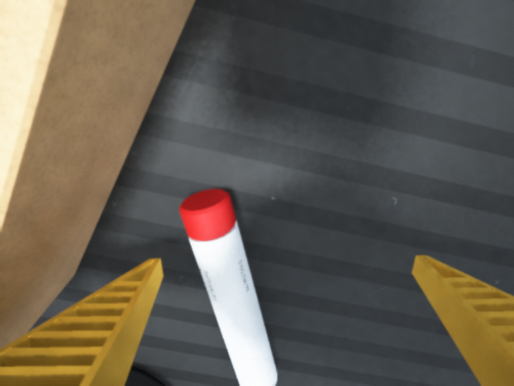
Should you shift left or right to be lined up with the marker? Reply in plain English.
From the hand's current position, the marker is to the left.
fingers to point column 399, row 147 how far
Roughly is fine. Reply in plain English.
The distance separating point column 399, row 147 from the fingertips is 54 mm.
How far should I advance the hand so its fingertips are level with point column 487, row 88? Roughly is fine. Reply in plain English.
Along where the gripper points, the separation between its tips and point column 487, row 88 is 13 mm.
